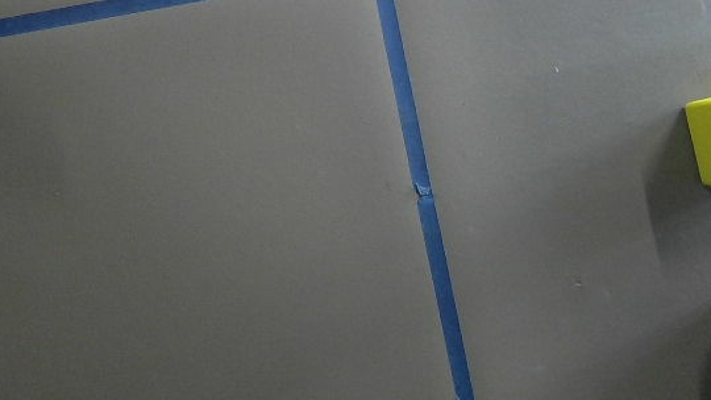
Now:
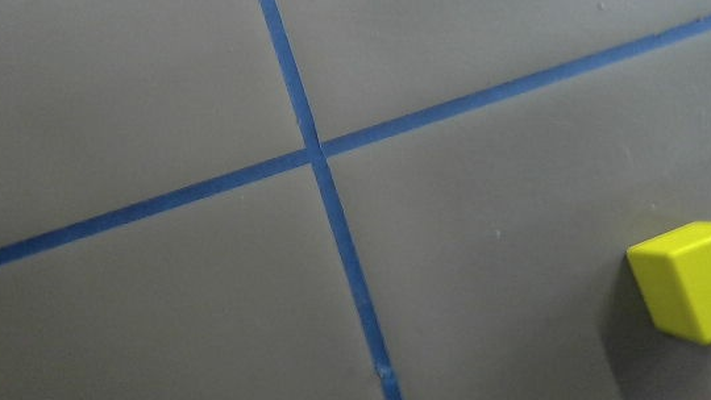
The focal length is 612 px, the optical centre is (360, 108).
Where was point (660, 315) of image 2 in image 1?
[710, 168]
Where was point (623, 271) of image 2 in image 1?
[678, 125]
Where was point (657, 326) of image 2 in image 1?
[704, 181]
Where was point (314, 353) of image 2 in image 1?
[352, 163]
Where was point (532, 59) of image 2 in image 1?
out of view
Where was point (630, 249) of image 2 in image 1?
[689, 104]
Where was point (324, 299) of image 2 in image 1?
[369, 111]
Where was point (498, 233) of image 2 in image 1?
[556, 70]
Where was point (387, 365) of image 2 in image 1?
[427, 184]
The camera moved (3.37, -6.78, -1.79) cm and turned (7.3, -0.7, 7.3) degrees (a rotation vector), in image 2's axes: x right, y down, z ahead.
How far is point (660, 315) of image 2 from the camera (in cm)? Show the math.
Match in image 1: (710, 168)
Lens distortion: small
Without the rotation = (710, 168) rotated by (-7.3, 0.7, -7.3) degrees = (736, 202)
Parallax in y = 202 - 315 = -113 px
Pixels from centre = 202 - 108 = 94 px
Depth = (focal length · move down - pixels from centre · move ahead) / parallax = (612 · (-6.78) - 94 · (-1.79)) / (-113) = (-4149.36 - (-168.26)) / (-113) = -3981.1 / (-113) = 35.2 cm
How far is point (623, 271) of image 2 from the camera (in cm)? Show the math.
Match in image 1: (678, 125)
Lens distortion: small
Without the rotation = (678, 125) rotated by (-7.3, 0.7, -7.3) degrees = (695, 162)
Parallax in y = 162 - 271 = -109 px
Pixels from centre = 162 - 108 = 54 px
Depth = (focal length · move down - pixels from centre · move ahead) / parallax = (612 · (-6.78) - 54 · (-1.79)) / (-109) = (-4149.36 - (-96.66)) / (-109) = -4052.7 / (-109) = 37.2 cm
